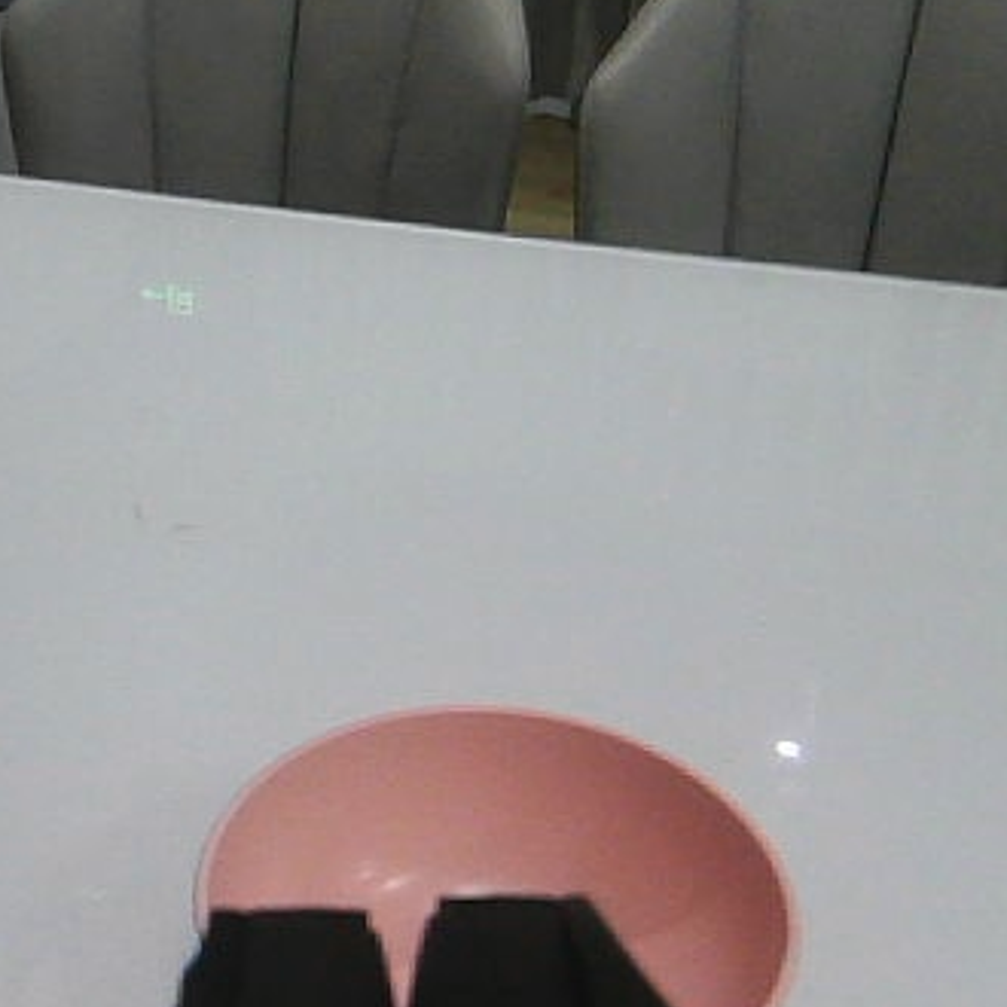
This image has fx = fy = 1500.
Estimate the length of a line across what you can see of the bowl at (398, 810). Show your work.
Actual size ≈ 13.3 cm
Edges: (224, 817), (795, 917)
Size in the image = √((795 - 224)² + (917 - 817)²) = 580 px
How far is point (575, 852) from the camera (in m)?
0.396
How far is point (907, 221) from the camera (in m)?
1.214
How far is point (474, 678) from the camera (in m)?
0.510
